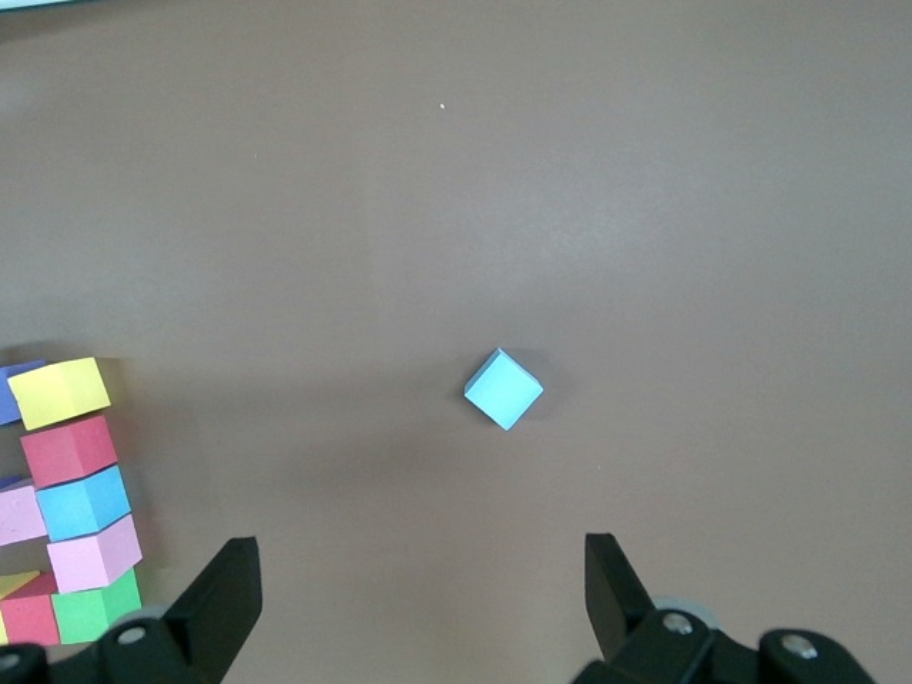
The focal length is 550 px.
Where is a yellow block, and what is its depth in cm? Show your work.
Pixel: (54, 392)
Endpoints: (50, 366), (68, 418)
Size in pixels = sqrt((68 - 50)^2 + (418 - 366)^2) = 55 px
Physical size: about 6.0 cm
Distance = focal length * physical size / size in pixels = 550 * 6.0 / 55 = 60.0 cm
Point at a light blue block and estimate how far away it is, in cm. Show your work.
Pixel: (502, 388)
Endpoints: (479, 369), (526, 410)
Size in pixels = sqrt((526 - 479)^2 + (410 - 369)^2) = 62 px
Physical size: about 6.6 cm
Distance = focal length * physical size / size in pixels = 550 * 6.6 / 62 = 58.5 cm
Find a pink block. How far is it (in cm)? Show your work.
Pixel: (93, 562)
Endpoints: (89, 536), (107, 584)
Size in pixels = sqrt((107 - 89)^2 + (584 - 536)^2) = 51 px
Physical size: about 5.9 cm
Distance = focal length * physical size / size in pixels = 550 * 5.9 / 51 = 63.6 cm
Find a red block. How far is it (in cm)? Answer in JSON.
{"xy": [26, 612], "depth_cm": 62.8}
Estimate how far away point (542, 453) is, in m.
0.650
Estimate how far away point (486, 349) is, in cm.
64.0
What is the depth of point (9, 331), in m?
0.662
